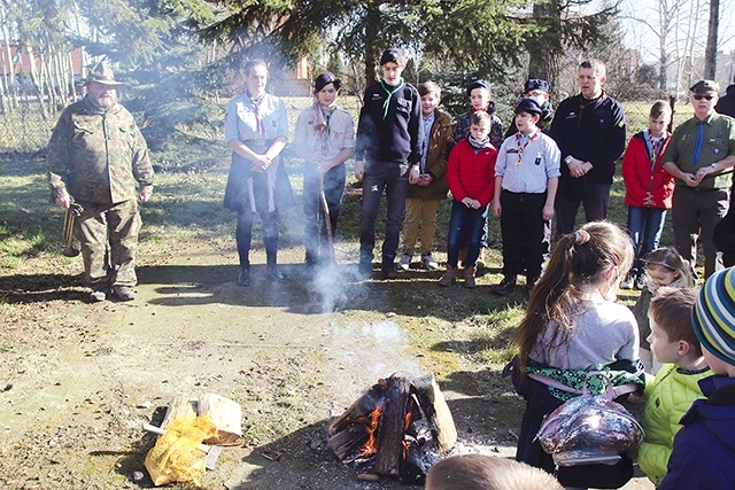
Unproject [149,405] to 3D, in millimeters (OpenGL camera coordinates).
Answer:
(-1447, -1069, -3971)

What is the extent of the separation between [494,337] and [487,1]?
170 inches

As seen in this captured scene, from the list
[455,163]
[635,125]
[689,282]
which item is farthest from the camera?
[635,125]

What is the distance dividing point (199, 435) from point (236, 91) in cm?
920

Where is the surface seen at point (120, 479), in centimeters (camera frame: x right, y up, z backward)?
(-136, -128, -327)

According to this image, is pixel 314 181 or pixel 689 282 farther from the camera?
pixel 314 181

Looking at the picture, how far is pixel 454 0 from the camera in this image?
786cm

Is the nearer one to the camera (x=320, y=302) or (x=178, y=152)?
(x=320, y=302)

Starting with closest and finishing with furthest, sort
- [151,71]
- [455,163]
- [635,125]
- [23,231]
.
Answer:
[455,163], [23,231], [151,71], [635,125]

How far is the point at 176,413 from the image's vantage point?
3664mm

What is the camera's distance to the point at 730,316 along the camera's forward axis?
165 centimetres

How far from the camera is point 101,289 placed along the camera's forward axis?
5.93 m

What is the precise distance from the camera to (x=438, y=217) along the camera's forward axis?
29.6 ft

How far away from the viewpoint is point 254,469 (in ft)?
11.1

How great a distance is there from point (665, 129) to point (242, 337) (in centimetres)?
462

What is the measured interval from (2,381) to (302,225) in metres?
4.74

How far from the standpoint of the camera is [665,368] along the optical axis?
104 inches

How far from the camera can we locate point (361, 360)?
470 cm

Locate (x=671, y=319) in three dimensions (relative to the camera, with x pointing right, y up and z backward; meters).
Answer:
(1.18, -0.29, -2.33)

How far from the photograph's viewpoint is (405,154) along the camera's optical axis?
6.12m

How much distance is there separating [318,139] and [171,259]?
2.47 meters

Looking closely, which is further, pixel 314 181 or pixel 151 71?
pixel 151 71

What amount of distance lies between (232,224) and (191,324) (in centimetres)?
347
